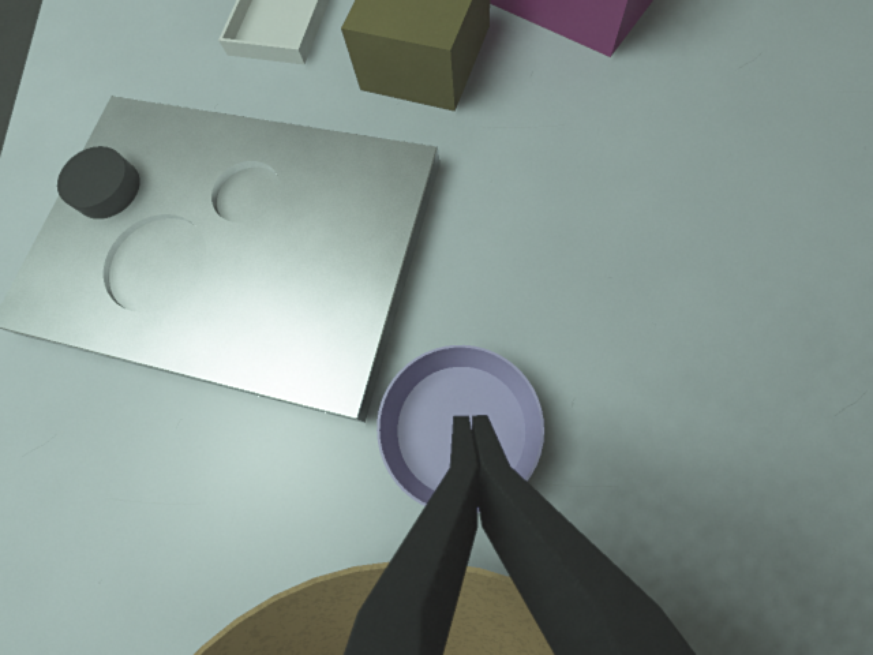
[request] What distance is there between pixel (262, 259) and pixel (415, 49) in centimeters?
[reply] 11.6
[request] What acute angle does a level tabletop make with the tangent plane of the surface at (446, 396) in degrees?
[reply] 0
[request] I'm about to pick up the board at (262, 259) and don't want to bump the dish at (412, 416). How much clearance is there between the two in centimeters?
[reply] 0.9
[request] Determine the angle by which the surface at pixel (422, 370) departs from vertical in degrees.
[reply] 20
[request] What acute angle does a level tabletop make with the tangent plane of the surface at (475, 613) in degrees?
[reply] 54
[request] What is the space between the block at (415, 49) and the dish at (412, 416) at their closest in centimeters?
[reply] 12.7
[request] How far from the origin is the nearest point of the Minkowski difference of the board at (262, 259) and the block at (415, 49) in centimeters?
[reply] 3.1
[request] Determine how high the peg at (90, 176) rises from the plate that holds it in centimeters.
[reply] 1.0
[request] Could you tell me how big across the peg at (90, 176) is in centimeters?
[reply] 3.3
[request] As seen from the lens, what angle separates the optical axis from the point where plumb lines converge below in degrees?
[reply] 18
